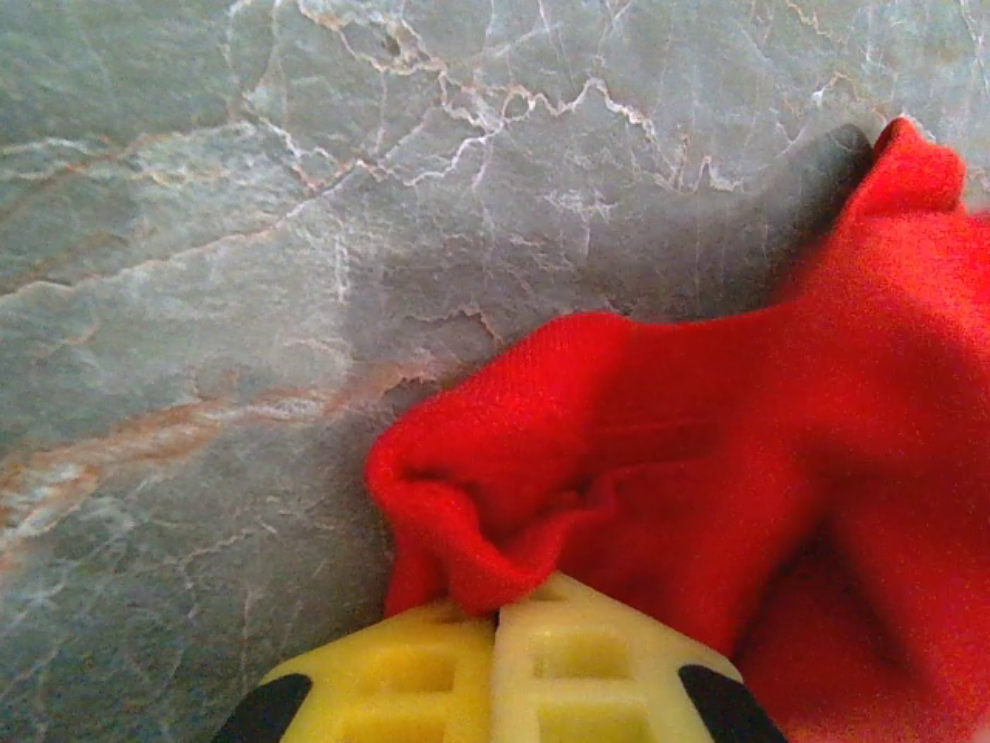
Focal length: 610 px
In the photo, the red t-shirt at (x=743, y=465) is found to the right of the gripper.
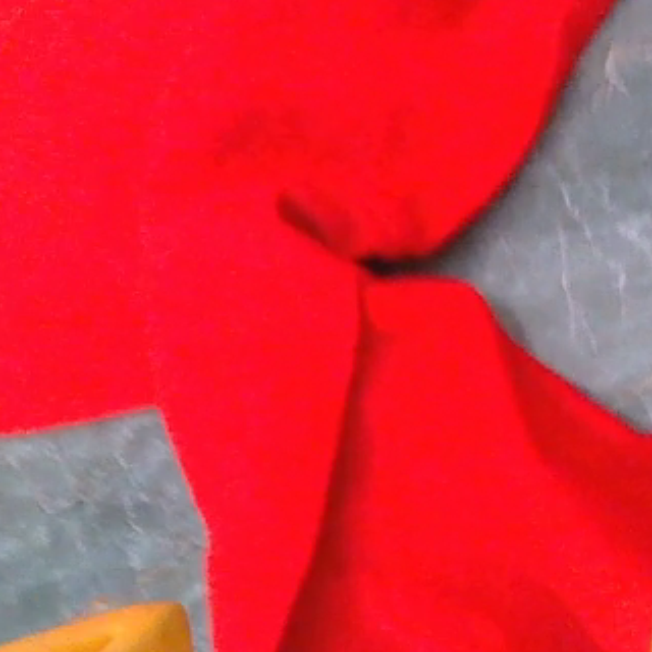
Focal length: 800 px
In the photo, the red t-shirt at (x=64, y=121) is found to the left of the gripper.
